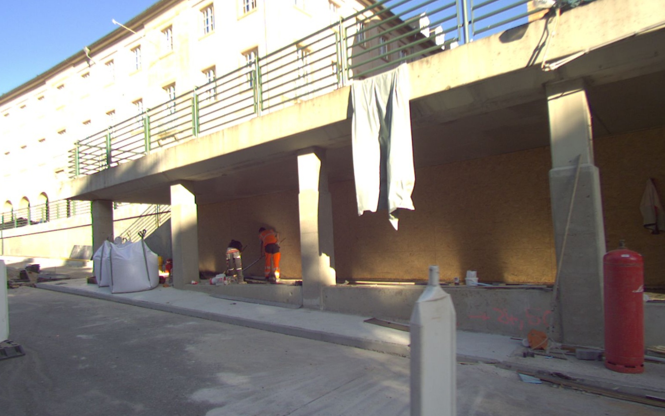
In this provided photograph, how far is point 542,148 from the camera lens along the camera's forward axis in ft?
30.5

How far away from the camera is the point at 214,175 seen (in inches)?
381

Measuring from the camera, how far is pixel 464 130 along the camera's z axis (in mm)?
7838

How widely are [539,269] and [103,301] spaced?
9658mm

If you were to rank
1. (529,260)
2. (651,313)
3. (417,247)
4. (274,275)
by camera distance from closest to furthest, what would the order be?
1. (651,313)
2. (529,260)
3. (417,247)
4. (274,275)

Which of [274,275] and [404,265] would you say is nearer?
[404,265]

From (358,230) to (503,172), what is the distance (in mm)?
3871

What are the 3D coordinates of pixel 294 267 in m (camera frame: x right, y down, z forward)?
(-1.18, 1.78, 13.35)

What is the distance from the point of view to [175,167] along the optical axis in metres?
9.55

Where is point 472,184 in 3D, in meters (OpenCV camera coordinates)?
(3.15, -0.51, 10.14)

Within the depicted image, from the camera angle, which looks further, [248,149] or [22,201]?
[22,201]

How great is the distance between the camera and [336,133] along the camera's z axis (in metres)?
7.21

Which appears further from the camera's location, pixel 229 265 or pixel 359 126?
pixel 229 265

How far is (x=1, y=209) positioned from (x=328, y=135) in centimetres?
4582

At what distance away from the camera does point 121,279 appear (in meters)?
9.88

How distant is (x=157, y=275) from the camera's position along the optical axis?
1052cm

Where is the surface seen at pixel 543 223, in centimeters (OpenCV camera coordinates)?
(430, 31, 924)

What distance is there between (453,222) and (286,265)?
541 centimetres

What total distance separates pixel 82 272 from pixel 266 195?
39.7ft

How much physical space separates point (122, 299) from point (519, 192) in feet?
29.7

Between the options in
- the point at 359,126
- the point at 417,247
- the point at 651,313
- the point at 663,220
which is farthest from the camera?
the point at 417,247

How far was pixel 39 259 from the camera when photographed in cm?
2592

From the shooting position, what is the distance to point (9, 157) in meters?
39.9
